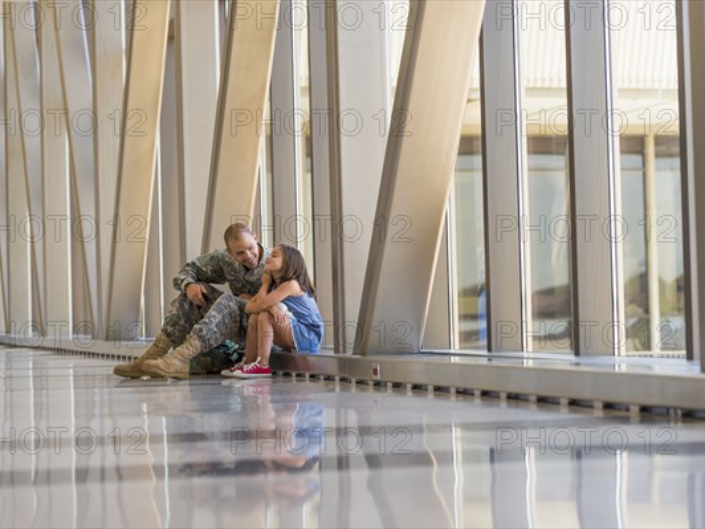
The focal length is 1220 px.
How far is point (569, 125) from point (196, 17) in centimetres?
779

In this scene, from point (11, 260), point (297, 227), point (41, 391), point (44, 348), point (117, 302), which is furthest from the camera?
point (11, 260)

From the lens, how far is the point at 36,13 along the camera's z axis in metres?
24.7

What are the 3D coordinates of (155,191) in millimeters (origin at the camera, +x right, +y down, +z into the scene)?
(-3293, -1220, 20491)

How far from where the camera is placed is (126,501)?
3.45 meters

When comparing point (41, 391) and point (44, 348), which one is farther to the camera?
point (44, 348)

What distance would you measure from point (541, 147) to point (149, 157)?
8392mm

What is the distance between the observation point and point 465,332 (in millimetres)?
11415

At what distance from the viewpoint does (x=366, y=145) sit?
10234mm

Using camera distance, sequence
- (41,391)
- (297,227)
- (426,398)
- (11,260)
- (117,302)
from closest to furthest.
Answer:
(426,398) < (41,391) < (297,227) < (117,302) < (11,260)

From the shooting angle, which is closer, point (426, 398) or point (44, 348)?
point (426, 398)

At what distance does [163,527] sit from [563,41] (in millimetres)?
7643

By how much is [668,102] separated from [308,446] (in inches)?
199

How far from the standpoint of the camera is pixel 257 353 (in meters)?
10.2

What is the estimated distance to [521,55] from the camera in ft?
33.0

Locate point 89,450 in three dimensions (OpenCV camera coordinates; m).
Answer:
(-1.05, 0.74, 4.87)

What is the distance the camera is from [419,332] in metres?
9.57

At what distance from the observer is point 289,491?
3570 millimetres

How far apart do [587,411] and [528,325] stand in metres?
3.84

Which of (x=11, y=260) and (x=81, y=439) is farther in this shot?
(x=11, y=260)

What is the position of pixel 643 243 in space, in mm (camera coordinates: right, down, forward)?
(2149, -157, 9025)

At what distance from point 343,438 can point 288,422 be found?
90 centimetres

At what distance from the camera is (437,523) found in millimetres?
3016
